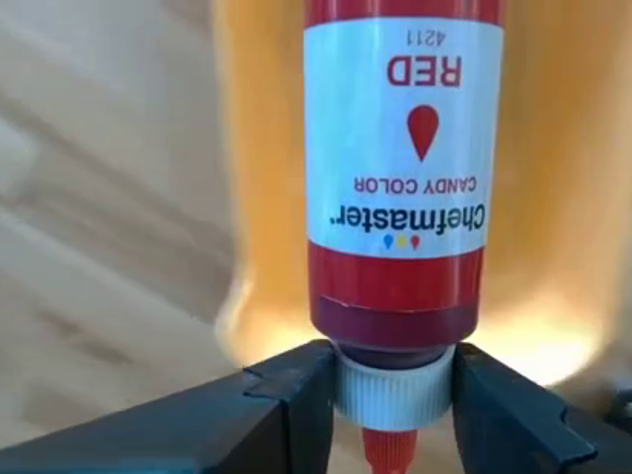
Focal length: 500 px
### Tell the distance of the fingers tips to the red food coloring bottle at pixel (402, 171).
45mm

